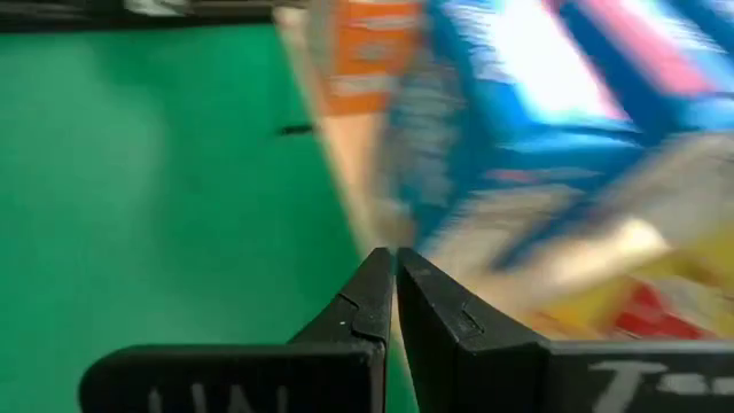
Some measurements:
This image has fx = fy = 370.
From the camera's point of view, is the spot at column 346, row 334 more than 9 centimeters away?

No.

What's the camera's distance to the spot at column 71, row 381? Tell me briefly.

Approximately 26.3 centimeters.

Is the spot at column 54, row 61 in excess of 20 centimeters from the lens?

Yes.

